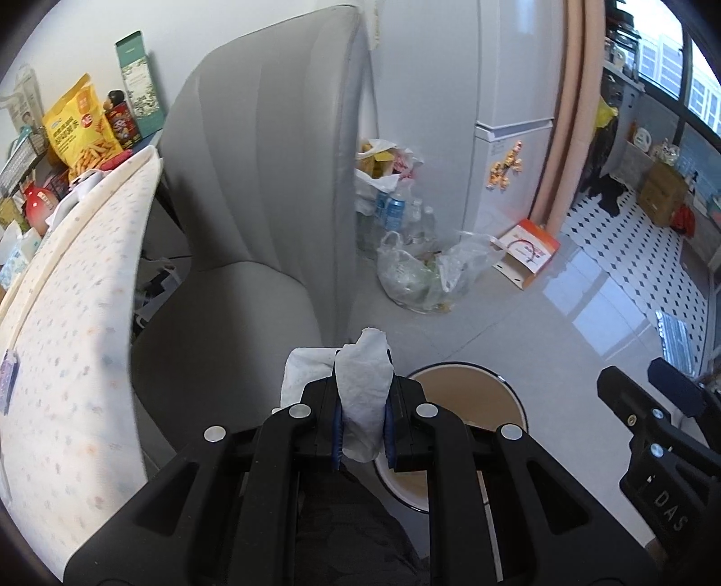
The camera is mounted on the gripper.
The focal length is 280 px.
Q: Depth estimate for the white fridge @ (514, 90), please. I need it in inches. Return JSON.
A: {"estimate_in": 20.1}
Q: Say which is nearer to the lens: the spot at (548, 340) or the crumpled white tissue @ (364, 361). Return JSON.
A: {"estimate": "crumpled white tissue @ (364, 361)"}
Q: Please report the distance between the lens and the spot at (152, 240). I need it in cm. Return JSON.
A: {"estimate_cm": 84.5}
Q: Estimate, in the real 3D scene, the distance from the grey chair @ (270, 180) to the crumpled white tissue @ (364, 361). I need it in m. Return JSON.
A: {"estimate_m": 0.387}
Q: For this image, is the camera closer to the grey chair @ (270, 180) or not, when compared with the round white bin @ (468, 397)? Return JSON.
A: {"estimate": true}
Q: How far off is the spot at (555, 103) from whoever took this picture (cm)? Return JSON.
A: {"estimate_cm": 63.2}
